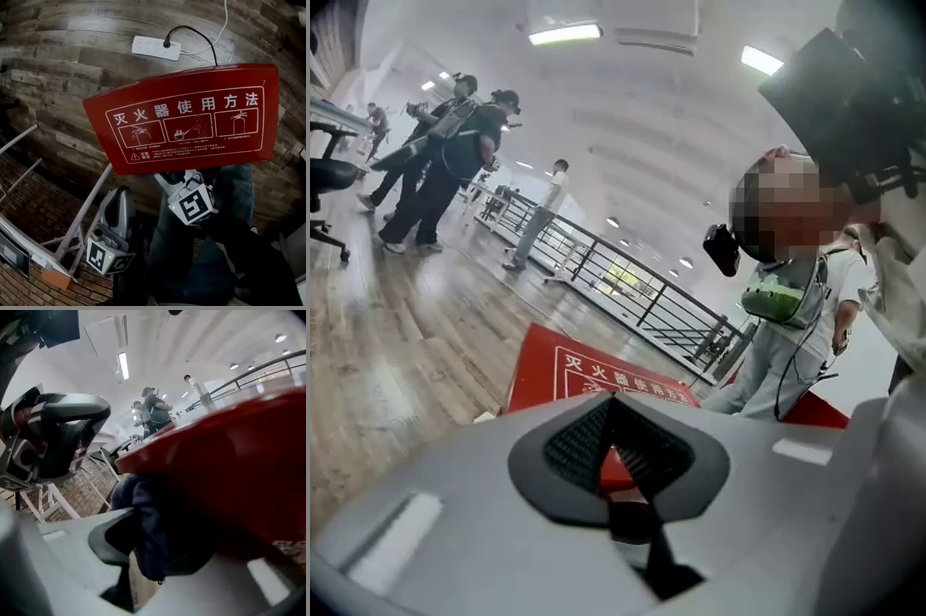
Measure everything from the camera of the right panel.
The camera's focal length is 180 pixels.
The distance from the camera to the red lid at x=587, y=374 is 8.4 inches.
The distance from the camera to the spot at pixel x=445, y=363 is 22.1 inches.
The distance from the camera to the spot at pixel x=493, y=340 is 35.2 inches.
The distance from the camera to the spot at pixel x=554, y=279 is 109.1 inches.
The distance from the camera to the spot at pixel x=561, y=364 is 8.0 inches.
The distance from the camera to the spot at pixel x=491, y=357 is 30.7 inches.
